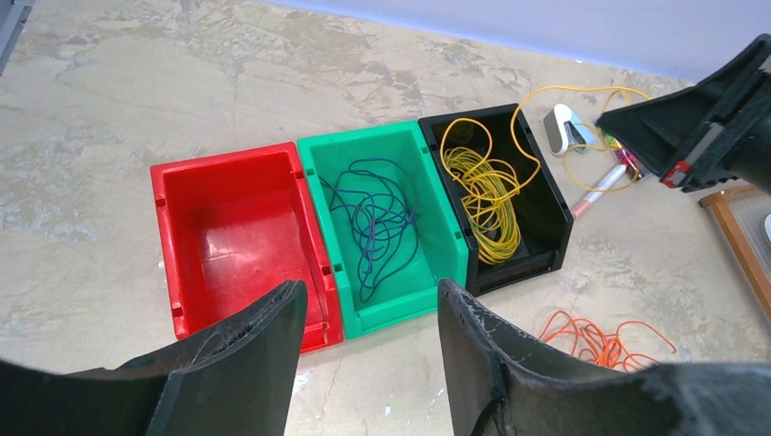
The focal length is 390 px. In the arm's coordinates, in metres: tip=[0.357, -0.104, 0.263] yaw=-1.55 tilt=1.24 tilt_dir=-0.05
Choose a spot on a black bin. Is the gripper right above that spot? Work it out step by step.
Black bin: at (545, 217)
Where the gripper would land: (330, 345)
Offset right in the image ≈ 0.216 m
Offset up in the image ≈ 0.131 m
Image right, in the arm's axes = (cos(yaw), sin(yaw)) = (cos(-1.55), sin(-1.55)) = (0.021, -1.000)
Image up, in the arm's axes = (-sin(yaw), cos(yaw)) = (1.000, 0.021)
Move = offset right × image right + offset up × image up = 0.216 × (0.021, -1.000) + 0.131 × (1.000, 0.021) = (0.136, -0.213) m
Goal = tip + move = (0.357, -0.104) + (0.136, -0.213) = (0.493, -0.317) m
Distance to move = √(0.136² + (-0.213)²) = 0.253 m
Lined up (within 0.02 m)? 0.253 ≥ 0.02, so no
